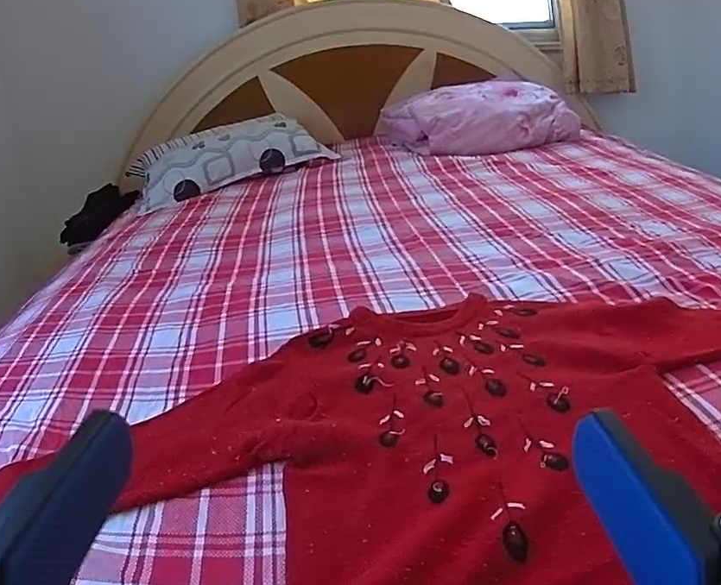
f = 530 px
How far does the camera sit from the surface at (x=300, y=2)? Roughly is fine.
Approx. 1.75 meters.
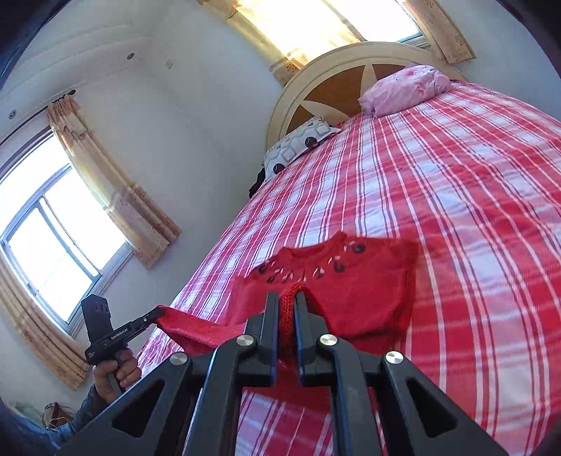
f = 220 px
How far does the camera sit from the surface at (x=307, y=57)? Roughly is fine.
Approx. 1.19 meters.
